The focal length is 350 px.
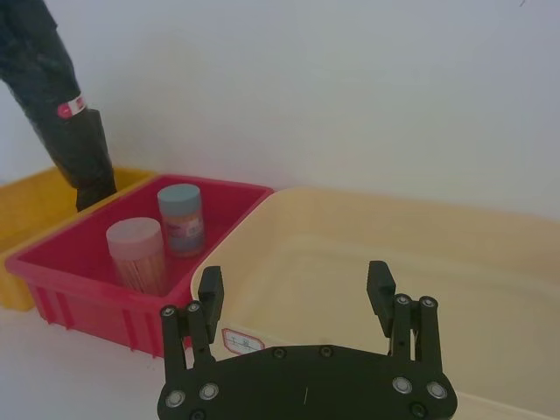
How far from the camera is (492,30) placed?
1.007 feet

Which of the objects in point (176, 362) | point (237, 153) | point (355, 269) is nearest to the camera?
point (176, 362)

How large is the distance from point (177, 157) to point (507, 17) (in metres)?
0.41

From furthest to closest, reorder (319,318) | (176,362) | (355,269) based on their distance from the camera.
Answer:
(355,269) > (319,318) > (176,362)

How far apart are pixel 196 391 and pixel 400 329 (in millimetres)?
81

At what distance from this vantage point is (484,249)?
38.2 cm

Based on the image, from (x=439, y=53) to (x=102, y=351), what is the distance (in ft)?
1.36

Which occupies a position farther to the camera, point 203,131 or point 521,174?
point 203,131

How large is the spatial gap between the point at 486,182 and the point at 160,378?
14.74 inches

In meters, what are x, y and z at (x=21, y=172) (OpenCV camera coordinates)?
(-0.474, -0.067, 0.620)

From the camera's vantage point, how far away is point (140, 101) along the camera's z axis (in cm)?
47.8

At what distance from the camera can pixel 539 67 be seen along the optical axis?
308 millimetres

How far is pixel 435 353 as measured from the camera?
0.12 m

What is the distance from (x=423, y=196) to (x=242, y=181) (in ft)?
0.76

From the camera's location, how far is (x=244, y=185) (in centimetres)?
46.3

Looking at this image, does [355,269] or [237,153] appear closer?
[355,269]

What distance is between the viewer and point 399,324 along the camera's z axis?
0.14 m

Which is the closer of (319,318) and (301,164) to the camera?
(319,318)

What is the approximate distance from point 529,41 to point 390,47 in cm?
11.9

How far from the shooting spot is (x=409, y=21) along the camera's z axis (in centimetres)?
32.5

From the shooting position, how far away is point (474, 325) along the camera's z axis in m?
0.32

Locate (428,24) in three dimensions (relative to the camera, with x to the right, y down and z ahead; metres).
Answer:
(0.138, -0.174, 0.321)

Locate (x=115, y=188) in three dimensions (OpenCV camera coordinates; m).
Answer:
(-0.251, -0.032, 0.519)
